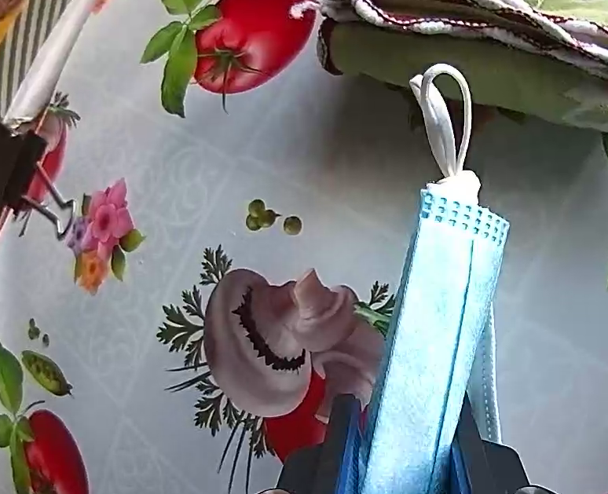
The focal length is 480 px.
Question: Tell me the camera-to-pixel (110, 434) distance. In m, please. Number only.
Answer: 0.211

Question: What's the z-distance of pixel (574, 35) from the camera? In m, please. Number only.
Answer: 0.110

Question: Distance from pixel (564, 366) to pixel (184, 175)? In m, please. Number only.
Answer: 0.171

